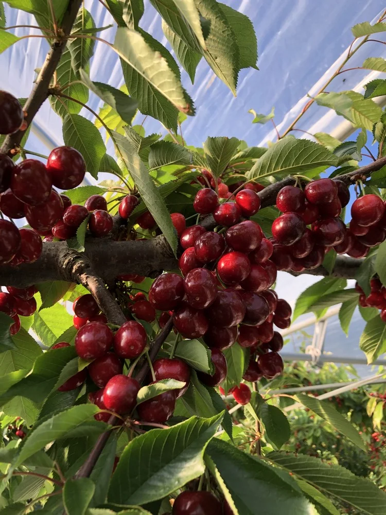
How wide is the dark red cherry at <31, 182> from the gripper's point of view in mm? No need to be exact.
24 mm

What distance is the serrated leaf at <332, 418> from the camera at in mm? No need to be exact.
465 mm

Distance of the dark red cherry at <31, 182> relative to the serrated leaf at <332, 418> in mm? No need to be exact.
339 mm

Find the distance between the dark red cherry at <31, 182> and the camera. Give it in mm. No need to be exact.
265 mm

